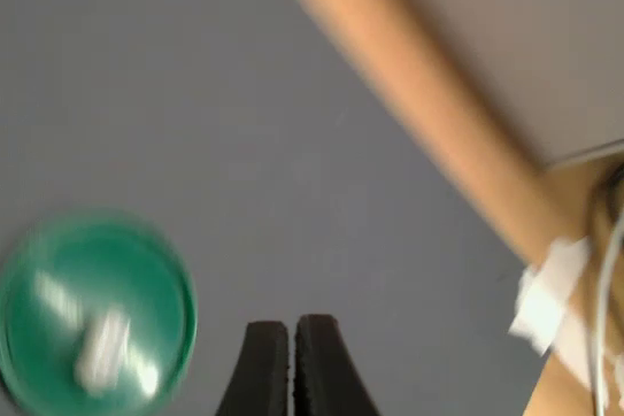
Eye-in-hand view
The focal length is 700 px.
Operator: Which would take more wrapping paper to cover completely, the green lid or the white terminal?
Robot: the green lid
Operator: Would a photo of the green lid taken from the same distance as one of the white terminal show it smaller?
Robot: no
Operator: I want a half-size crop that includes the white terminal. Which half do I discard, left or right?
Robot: right
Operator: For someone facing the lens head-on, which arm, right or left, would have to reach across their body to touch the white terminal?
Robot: left
